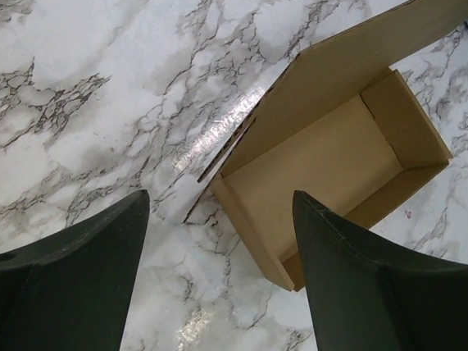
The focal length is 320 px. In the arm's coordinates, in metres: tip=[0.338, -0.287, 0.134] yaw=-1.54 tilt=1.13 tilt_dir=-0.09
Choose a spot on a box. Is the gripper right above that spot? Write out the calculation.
Box: pixel (339, 131)
Spot straight below the gripper: (191, 214)
Gap right in the image ≈ 0.138 m
Gap up in the image ≈ 0.080 m
Image right, in the arm's axes = (cos(yaw), sin(yaw)) = (cos(-1.54), sin(-1.54)) = (0.031, -1.000)
Image up, in the arm's axes = (-sin(yaw), cos(yaw)) = (1.000, 0.031)
Move = gap right × image right + gap up × image up = 0.138 × (0.031, -1.000) + 0.080 × (1.000, 0.031) = (0.084, -0.136) m
New position = tip + move = (0.338, -0.287) + (0.084, -0.136) = (0.422, -0.423) m
Distance to move = √(0.084² + (-0.136)²) = 0.160 m
Lined up (within 0.02 m)? 0.160 ≥ 0.02, so no
